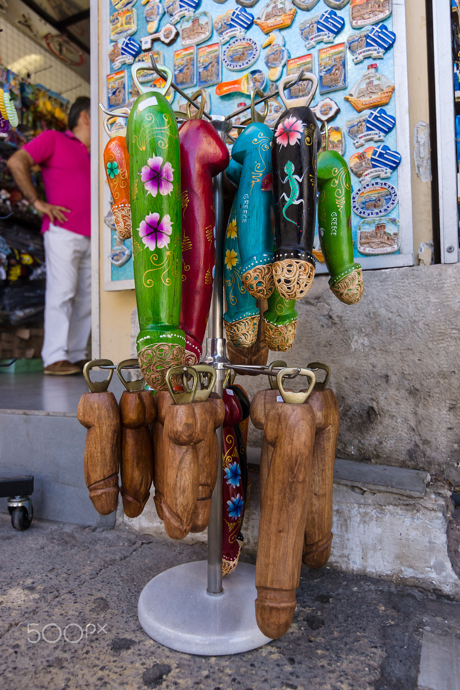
Question: Measure the man standing for me, longest side. Reply in plain English.
Answer: close to 1.76 m

Question: How far away from the viewer does the man standing sit? Reply in plain English.
Answer: Around 3.35 m.

